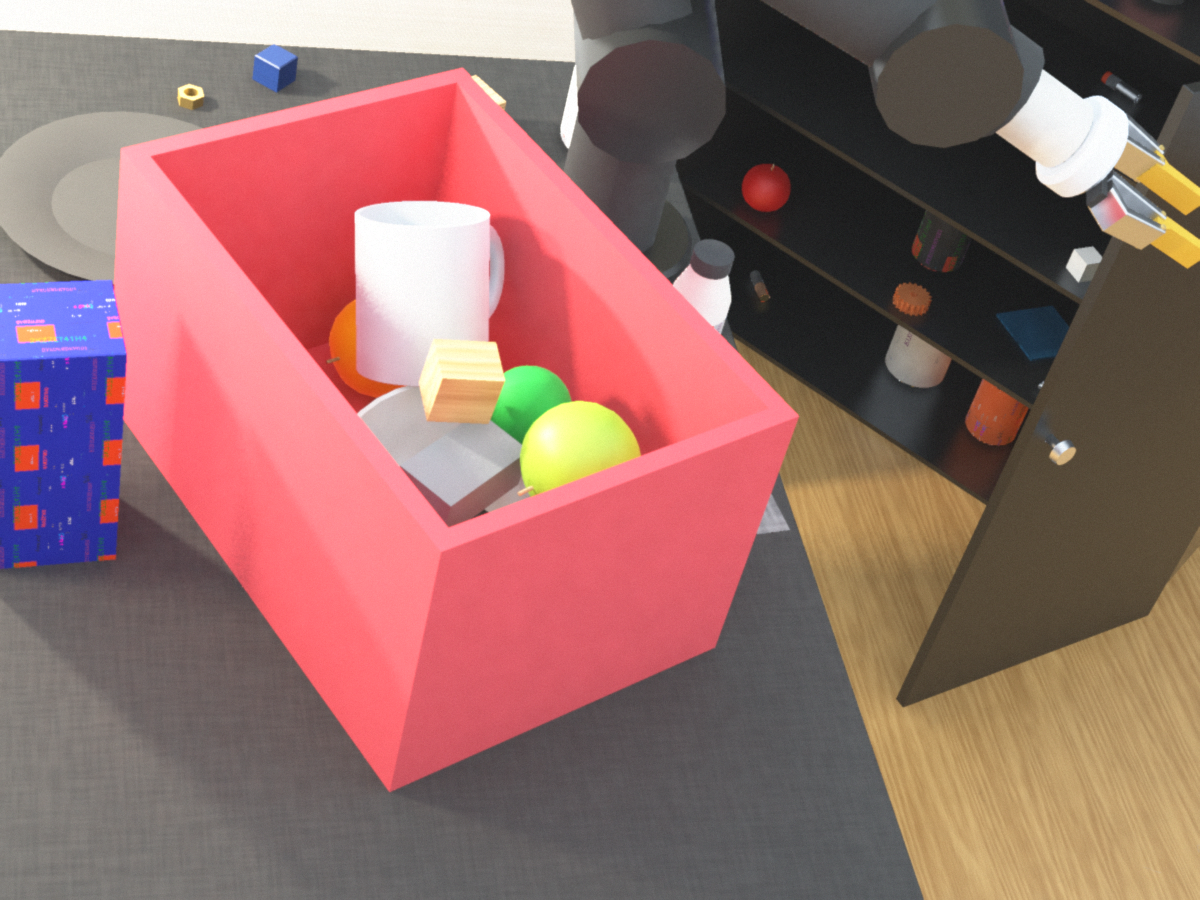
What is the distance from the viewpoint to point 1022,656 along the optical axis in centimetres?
249.4

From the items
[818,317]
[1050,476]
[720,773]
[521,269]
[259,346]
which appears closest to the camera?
[259,346]

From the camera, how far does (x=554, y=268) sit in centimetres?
143.0

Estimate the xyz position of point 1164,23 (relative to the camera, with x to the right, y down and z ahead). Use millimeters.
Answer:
(604, -456, 2257)

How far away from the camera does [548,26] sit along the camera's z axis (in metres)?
2.01

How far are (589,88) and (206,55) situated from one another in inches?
17.19

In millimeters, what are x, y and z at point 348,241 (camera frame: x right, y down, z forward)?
(-179, -149, 1505)

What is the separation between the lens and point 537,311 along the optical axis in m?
1.46

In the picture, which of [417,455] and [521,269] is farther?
[521,269]

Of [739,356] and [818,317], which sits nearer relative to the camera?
[739,356]

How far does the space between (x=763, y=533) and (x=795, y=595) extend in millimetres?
60

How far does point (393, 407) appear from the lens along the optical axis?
1393 millimetres

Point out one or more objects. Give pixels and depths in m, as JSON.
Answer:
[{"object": "mug", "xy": [421, 283], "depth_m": 1.368}]

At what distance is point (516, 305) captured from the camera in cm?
148.4

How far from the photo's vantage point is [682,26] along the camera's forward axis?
59.61 inches

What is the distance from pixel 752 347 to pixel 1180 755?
0.77 metres

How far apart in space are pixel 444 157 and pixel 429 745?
17.53 inches

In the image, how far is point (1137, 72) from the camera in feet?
8.24
